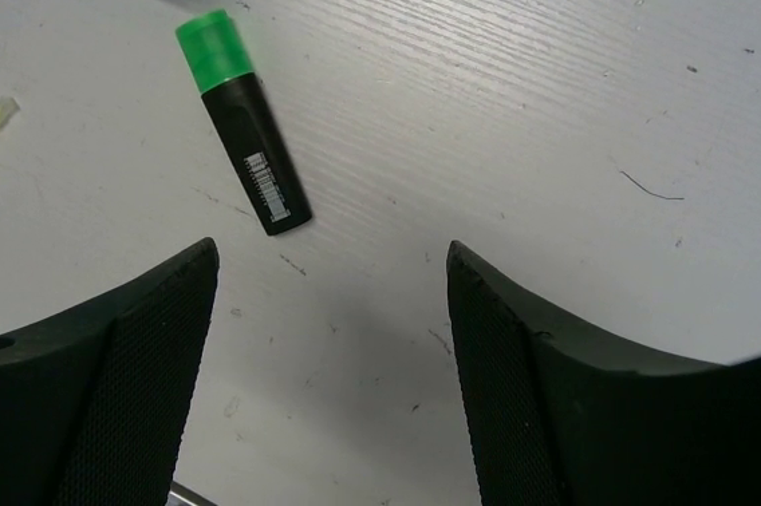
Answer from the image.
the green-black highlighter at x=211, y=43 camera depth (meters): 0.24
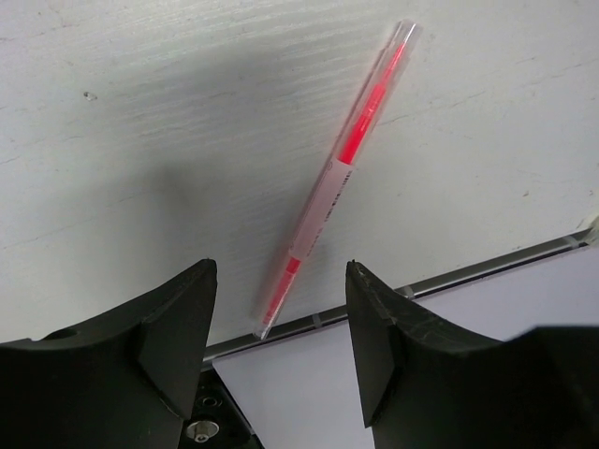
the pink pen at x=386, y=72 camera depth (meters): 0.14
